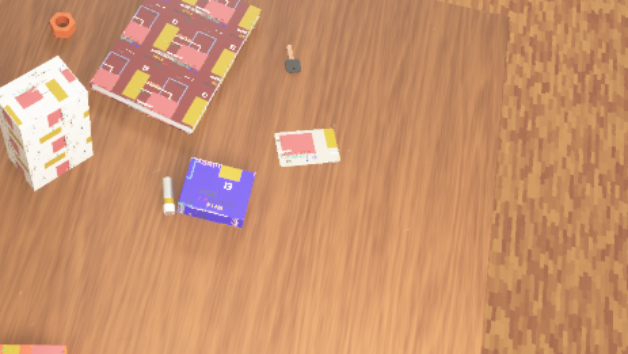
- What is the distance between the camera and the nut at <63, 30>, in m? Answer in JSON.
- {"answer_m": 1.21}
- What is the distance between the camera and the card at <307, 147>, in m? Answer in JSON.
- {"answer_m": 1.21}
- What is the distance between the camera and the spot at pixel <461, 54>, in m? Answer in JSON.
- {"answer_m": 1.34}
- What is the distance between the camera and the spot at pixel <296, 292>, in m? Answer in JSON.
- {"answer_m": 1.11}
